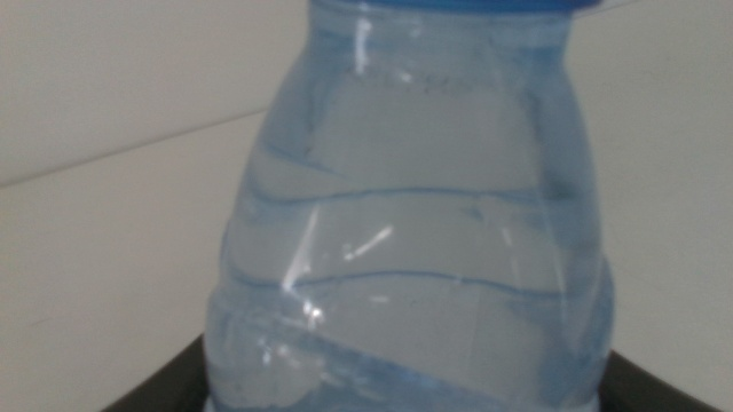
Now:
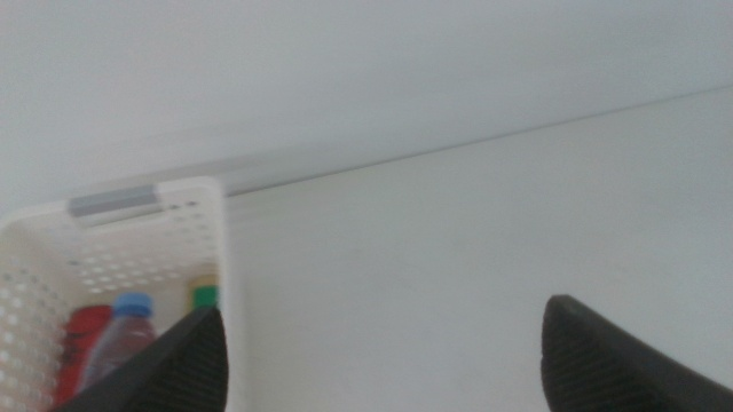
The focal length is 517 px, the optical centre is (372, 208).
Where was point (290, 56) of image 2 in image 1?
out of view
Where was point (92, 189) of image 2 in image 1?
out of view
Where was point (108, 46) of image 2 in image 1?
out of view
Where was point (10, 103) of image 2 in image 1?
out of view
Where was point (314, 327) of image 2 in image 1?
out of view
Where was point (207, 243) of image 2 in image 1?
out of view
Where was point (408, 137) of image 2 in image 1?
[152, 95]
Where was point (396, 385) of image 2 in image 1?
out of view
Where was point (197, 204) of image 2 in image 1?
out of view
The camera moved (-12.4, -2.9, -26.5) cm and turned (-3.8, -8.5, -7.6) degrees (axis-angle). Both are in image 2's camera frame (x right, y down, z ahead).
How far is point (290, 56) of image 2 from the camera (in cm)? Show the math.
Match in image 1: out of view, so can't triangulate
Estimated depth ≈ 48.5 cm
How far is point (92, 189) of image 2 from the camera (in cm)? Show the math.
Match in image 1: out of view, so can't triangulate
Estimated depth ≈ 55.2 cm
